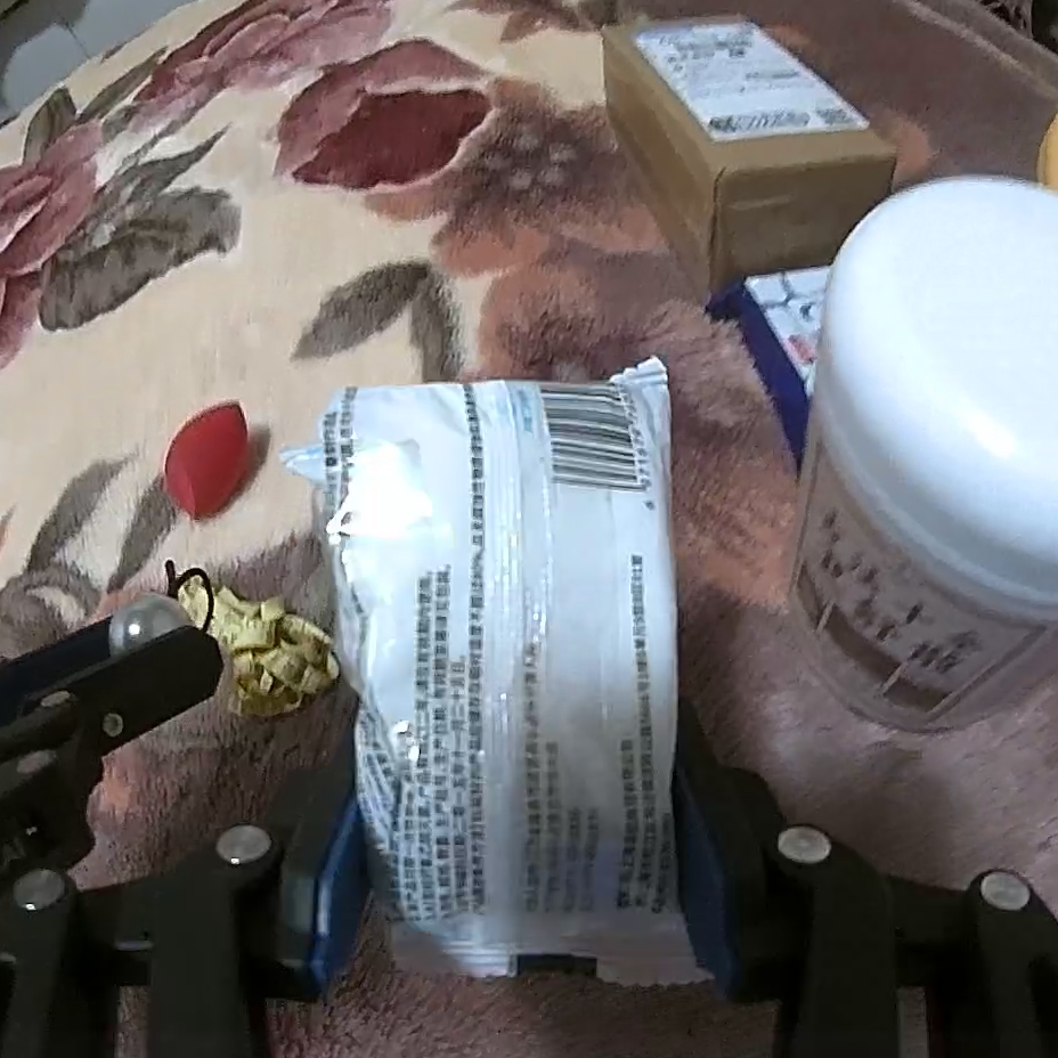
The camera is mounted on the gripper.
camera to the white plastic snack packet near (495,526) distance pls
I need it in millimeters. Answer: Its depth is about 93 mm.
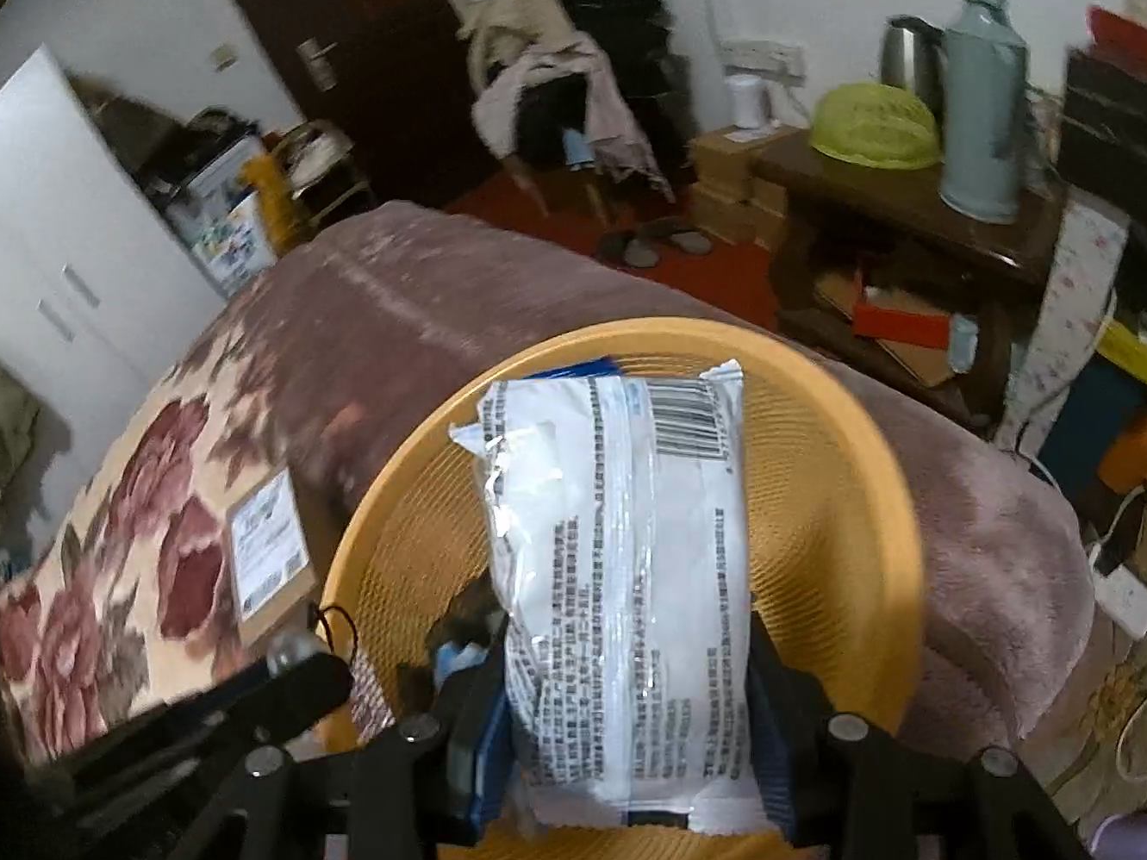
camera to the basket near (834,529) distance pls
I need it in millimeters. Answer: Its depth is about 204 mm.
